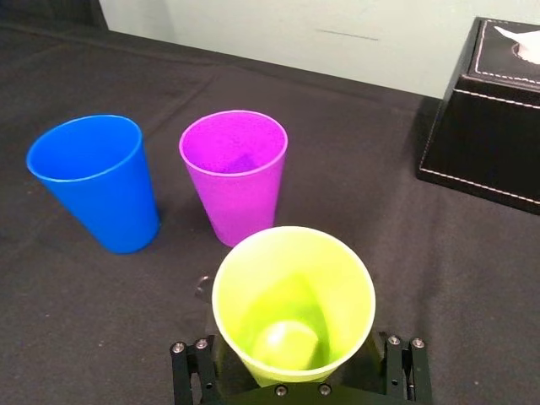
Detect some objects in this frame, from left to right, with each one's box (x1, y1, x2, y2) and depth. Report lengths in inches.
1. blue cup: [26, 115, 159, 254], 9.1 in
2. purple cup: [179, 111, 288, 246], 9.6 in
3. black leather tissue box: [417, 18, 540, 214], 9.6 in

